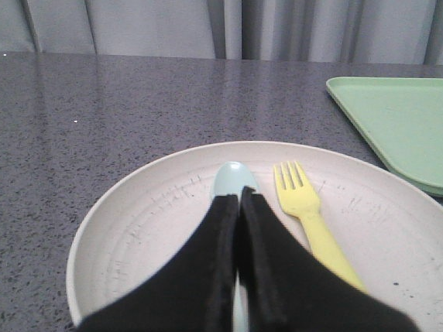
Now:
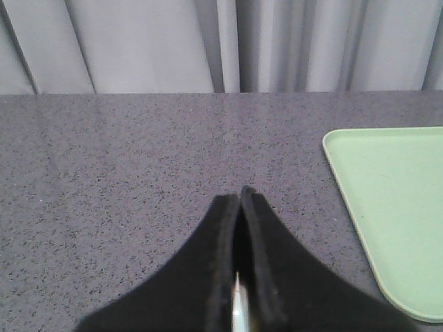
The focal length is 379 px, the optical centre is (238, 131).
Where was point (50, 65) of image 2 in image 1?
[55, 22]
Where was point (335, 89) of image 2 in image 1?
[338, 60]
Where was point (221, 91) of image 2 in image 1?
[223, 58]
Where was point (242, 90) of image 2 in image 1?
[243, 58]
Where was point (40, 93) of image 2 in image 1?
[41, 51]
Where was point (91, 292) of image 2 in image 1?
[79, 170]
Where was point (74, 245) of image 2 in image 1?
[64, 141]
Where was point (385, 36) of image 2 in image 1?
[385, 8]
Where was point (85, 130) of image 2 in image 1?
[84, 75]
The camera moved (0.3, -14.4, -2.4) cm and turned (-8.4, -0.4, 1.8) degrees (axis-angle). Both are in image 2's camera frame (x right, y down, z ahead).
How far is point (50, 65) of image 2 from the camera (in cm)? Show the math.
Same point in image 1: (55, 22)
Lens distortion: small
Corrected for the turn = (55, 22) rotated by (8.4, 0.4, -1.8) degrees = (44, -35)
Parallax in y = -35 - 65 = -100 px
Pixels from centre = -35 - 131 = -166 px
Depth = (focal length * move down - pixels from centre * move ahead) / parallax = (379 * (-14.4) - (-166) * (-2.4)) / (-100) = (-5457.6 - 398.4) / (-100) = -5856 / (-100) = 58.6 cm
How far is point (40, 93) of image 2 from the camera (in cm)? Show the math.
Same point in image 1: (41, 51)
Lens distortion: small
Corrected for the turn = (41, 51) rotated by (8.4, 0.4, -1.8) degrees = (33, -2)
Parallax in y = -2 - 93 = -95 px
Pixels from centre = -2 - 131 = -133 px
Depth = (focal length * move down - pixels from centre * move ahead) / parallax = (379 * (-14.4) - (-133) * (-2.4)) / (-95) = (-5457.6 - 319.2) / (-95) = -5776.8 / (-95) = 60.8 cm
